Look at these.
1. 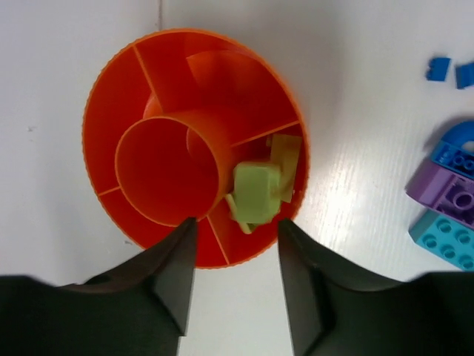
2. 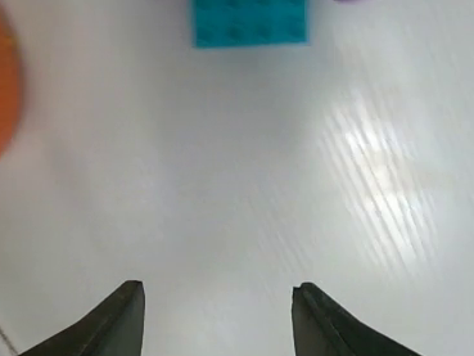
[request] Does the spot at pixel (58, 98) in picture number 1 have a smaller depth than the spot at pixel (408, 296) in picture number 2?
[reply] Yes
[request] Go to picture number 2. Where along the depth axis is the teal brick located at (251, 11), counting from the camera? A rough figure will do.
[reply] 275 millimetres
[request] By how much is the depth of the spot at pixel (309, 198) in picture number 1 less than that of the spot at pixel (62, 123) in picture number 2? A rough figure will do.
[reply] 61 millimetres
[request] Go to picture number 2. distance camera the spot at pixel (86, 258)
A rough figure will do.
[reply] 347 millimetres
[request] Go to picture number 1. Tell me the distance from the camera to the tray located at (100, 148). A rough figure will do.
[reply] 200 millimetres
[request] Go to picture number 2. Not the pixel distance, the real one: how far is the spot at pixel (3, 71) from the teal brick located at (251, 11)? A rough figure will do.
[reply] 140 millimetres
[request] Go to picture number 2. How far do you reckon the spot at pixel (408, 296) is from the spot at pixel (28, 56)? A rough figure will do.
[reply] 287 millimetres
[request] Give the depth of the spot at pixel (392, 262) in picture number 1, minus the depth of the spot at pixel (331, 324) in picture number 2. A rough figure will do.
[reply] 157 millimetres
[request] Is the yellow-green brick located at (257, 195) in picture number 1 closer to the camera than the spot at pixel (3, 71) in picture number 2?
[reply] Yes
